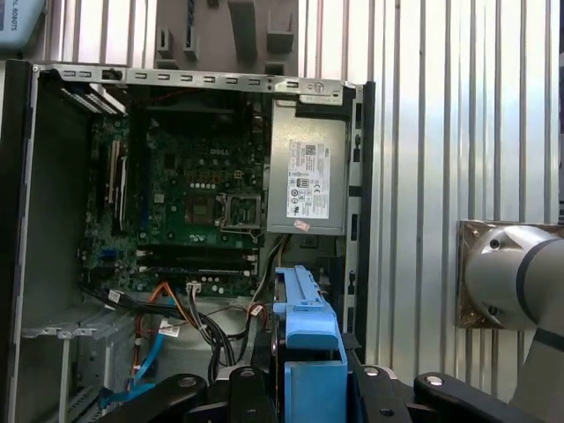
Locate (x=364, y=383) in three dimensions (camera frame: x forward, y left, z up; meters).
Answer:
(0.107, -0.026, -0.052)

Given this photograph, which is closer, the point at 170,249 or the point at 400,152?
the point at 170,249

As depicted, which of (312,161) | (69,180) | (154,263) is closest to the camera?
(312,161)

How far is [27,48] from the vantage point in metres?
0.497

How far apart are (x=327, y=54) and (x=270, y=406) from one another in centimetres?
52.9

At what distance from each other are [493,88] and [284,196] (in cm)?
41.4

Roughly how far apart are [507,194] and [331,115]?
349 mm

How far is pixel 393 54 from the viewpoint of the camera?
0.531 m

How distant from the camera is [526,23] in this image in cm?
54.2

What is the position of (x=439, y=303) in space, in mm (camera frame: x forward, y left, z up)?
(519, -238, -132)

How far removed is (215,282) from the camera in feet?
1.573

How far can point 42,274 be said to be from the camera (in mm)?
375

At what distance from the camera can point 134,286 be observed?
47.6 cm

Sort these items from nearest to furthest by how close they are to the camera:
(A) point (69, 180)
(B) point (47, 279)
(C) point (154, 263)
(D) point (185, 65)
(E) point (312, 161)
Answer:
1. (E) point (312, 161)
2. (B) point (47, 279)
3. (A) point (69, 180)
4. (C) point (154, 263)
5. (D) point (185, 65)

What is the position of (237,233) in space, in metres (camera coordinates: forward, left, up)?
(0.489, 0.059, -0.026)

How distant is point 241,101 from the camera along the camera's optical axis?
1.244 ft

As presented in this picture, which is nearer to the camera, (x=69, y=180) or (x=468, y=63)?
(x=69, y=180)

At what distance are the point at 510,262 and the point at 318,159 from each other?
11.62 inches

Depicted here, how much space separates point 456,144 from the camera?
0.530 metres

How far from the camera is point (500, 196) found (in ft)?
1.737

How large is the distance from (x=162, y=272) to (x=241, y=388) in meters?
0.395

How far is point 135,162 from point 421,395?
1.376ft

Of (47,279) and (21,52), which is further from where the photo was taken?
(21,52)
